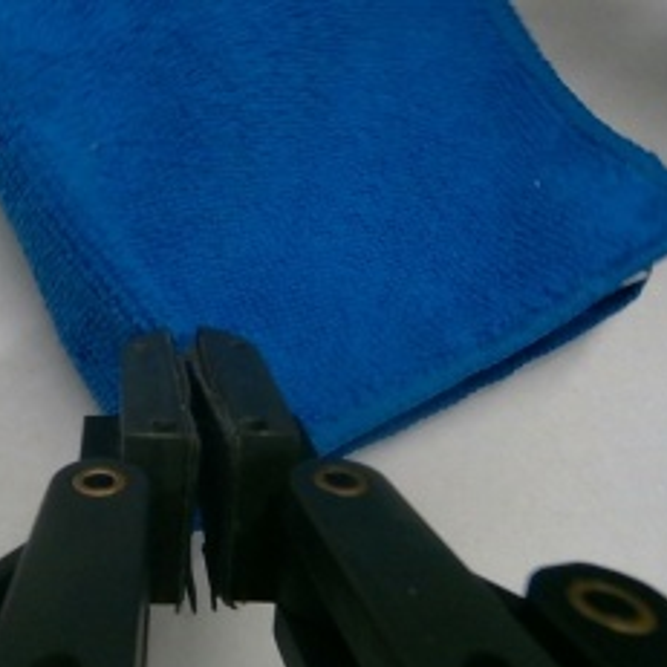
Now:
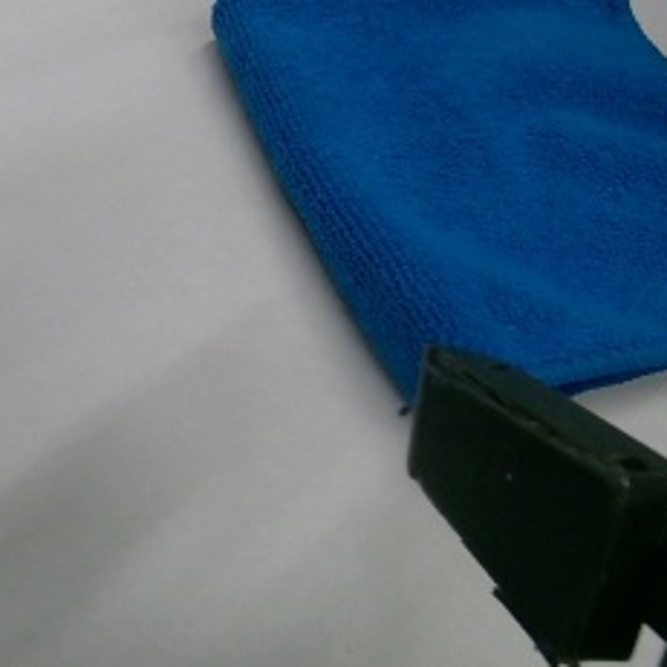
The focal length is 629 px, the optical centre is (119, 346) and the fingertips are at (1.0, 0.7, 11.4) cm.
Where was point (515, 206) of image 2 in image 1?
[263, 206]
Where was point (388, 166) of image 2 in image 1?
[107, 159]
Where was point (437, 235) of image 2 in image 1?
[165, 259]
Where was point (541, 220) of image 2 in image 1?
[288, 224]
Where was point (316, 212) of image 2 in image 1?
[22, 227]
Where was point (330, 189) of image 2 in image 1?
[30, 194]
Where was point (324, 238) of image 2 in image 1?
[38, 260]
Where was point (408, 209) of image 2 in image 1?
[129, 223]
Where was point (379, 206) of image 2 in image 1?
[95, 218]
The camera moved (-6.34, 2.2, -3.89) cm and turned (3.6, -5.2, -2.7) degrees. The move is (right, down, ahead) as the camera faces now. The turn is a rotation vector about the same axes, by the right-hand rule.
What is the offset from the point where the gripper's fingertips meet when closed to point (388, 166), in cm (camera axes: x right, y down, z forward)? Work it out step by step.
Match in image 1: (107, 159)
Lens distortion: small
With the camera's turn undone = (107, 159) rotated by (-3.6, 5.2, 2.7) degrees = (172, 202)
Shift in x = 172 - 388 = -216 px
Pixels from centre = 172 - 119 = 53 px
Depth = (focal length * move right - pixels from centre * move ahead) / shift = (629 * (-6.34) - 53 * (-3.89)) / (-216) = (-3987.86 - (-206.17)) / (-216) = -3781.69 / (-216) = 17.5 cm
Right of the camera = (x - centre x) * depth / focal length = (388 - 119) * 17.5 / 629 = 7.5 cm
Down from the camera = (y - centre y) * depth / focal length = (166 - 346) * 17.5 / 629 = -5.0 cm
From the fingertips = (right, down, depth) - fingertips = (7.5, -5.0, 17.5) - (1.0, 0.7, 11.4) = (6.5, -5.7, 6.1) cm
Is that point where the fingertips would close? no
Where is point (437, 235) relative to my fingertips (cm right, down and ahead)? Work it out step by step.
Match in image 1: (165, 259)
Lens distortion: small
With the camera's turn undone = (165, 259) rotated by (-3.6, 5.2, 2.7) degrees = (226, 302)
Shift in x = 226 - 437 = -211 px
Pixels from centre = 226 - 119 = 107 px
Depth = (focal length * move right - pixels from centre * move ahead) / shift = (629 * (-6.34) - 107 * (-3.89)) / (-211) = (-3987.86 - (-416.23)) / (-211) = -3571.63 / (-211) = 16.9 cm
Right of the camera = (x - centre x) * depth / focal length = (437 - 119) * 16.9 / 629 = 8.5 cm
Down from the camera = (y - centre y) * depth / focal length = (235 - 346) * 16.9 / 629 = -3.0 cm
From the fingertips = (right, down, depth) - fingertips = (8.5, -3.0, 16.9) - (1.0, 0.7, 11.4) = (7.5, -3.7, 5.5) cm
Is that point where the fingertips would close? no
